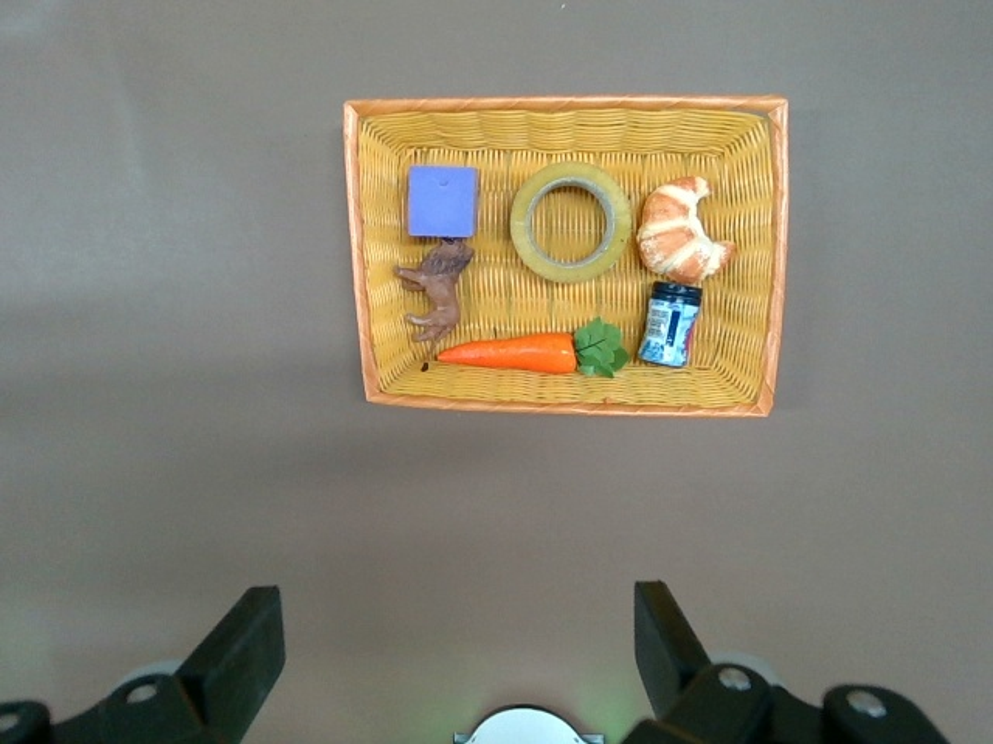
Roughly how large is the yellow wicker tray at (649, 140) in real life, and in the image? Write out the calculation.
Physical span: about 39.5 cm
Edges: (352, 255), (785, 255)
Apparent span = 785 - 352 = 433 px
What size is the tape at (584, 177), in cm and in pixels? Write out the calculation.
Physical span: about 11.3 cm
Edges: (511, 223), (630, 223)
Apparent span = 630 - 511 = 119 px
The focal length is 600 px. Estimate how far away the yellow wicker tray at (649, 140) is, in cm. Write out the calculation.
Depth = focal length * physical span / apparent span = 600 * 39.5 / 433 = 54.7 cm
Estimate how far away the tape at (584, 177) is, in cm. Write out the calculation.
Depth = focal length * physical span / apparent span = 600 * 11.3 / 119 = 57.0 cm
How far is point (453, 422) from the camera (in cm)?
65.2
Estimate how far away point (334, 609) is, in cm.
70.7
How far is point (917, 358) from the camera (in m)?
0.597
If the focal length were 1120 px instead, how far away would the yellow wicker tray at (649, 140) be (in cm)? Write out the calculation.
Depth = focal length * physical span / apparent span = 1120 * 39.5 / 433 = 102.2 cm
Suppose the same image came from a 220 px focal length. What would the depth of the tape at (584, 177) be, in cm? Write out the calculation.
Depth = focal length * physical span / apparent span = 220 * 11.3 / 119 = 20.9 cm
